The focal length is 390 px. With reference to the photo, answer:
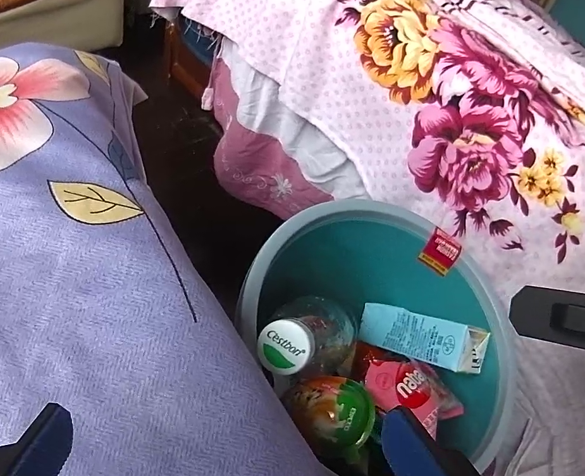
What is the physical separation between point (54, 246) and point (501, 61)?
40.7 cm

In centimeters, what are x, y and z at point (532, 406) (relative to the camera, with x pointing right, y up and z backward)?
(27.4, -16.5, -34.0)

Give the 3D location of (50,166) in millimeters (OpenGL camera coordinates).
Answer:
(-130, 45, -182)

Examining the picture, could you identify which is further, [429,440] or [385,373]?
[385,373]

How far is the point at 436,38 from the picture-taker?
1.085 feet

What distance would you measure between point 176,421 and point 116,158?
0.493ft

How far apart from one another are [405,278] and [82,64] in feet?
1.15

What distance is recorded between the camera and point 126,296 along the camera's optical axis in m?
0.16

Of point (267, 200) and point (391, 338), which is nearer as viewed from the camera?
point (391, 338)

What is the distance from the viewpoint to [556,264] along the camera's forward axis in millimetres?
292

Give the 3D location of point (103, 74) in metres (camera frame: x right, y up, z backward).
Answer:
(-0.155, 0.150, -0.290)

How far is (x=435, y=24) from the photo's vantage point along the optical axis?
1.116 feet

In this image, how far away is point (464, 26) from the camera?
35.7cm

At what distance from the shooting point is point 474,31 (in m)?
0.36

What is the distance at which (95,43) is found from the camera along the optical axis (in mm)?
871

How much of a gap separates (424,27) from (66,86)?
329 millimetres

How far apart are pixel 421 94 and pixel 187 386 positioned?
337mm

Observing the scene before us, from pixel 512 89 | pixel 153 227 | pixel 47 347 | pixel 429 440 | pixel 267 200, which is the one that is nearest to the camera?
pixel 429 440

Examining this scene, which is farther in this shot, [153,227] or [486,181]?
[486,181]

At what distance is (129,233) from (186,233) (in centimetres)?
66.7

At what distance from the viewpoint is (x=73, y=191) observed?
17.8cm

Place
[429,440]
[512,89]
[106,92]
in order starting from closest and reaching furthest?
[429,440], [106,92], [512,89]

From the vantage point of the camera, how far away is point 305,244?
11.95 inches
